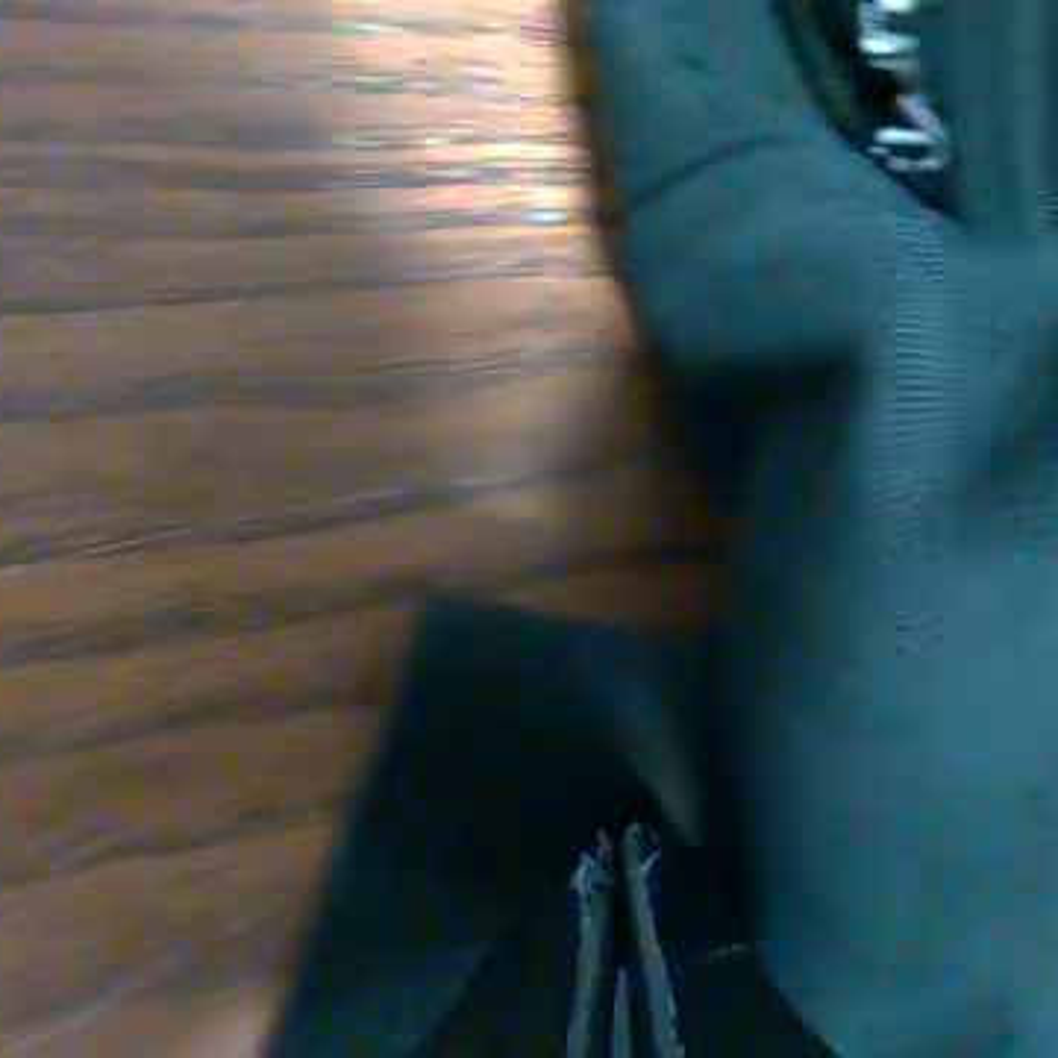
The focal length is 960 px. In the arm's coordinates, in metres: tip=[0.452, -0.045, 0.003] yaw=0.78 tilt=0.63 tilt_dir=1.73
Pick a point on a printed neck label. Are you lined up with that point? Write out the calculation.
Printed neck label: at (894, 72)
Going straight down, the gripper lands at: (571, 837)
Gap right in the picture: about 0.032 m
Gap up in the picture: about 0.086 m
Picture right, in the arm's axes = (cos(yaw), sin(yaw)) = (cos(0.78), sin(0.78)) = (0.711, 0.703)
Picture up, in the arm's axes = (-sin(yaw), cos(yaw)) = (-0.703, 0.711)
Move = gap right * picture right + gap up * picture up = 0.032 * (0.711, 0.703) + 0.086 * (-0.703, 0.711) = (-0.038, 0.084) m
Goal = tip + move = (0.452, -0.045) + (-0.038, 0.084) = (0.414, 0.039) m
Distance to move = sqrt((-0.038)^2 + 0.084^2) = 0.092 m
Lined up (within 0.02 m)? 0.092 >= 0.02, so no
